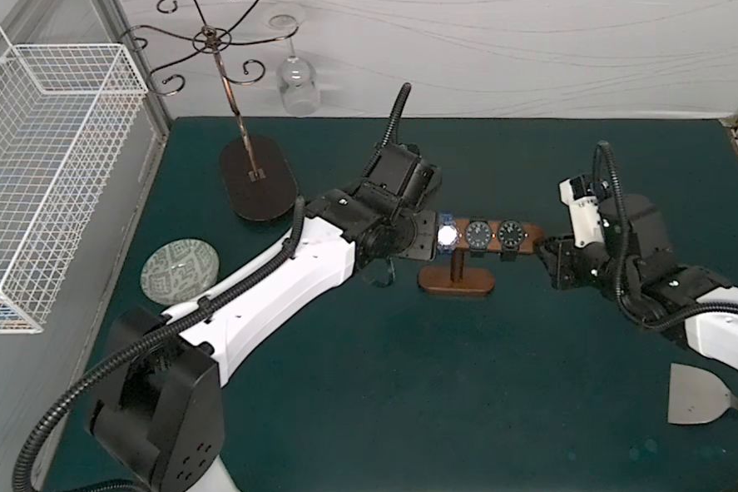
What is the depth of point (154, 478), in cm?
45.0
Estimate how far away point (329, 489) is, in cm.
80.3
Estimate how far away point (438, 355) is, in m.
0.933
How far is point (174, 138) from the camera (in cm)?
123.1
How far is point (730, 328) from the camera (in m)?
0.570
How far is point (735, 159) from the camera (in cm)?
119.8
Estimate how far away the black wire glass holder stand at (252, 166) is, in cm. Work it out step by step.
Actual span ≈ 12.7 cm
Edges: (218, 166), (286, 166)
Apparent span = 286 − 218 = 68 px
Focal length ≈ 610 px
Distance from the camera = focal length × actual span ÷ apparent span = 610 × 12.7 ÷ 68 = 113.9 cm
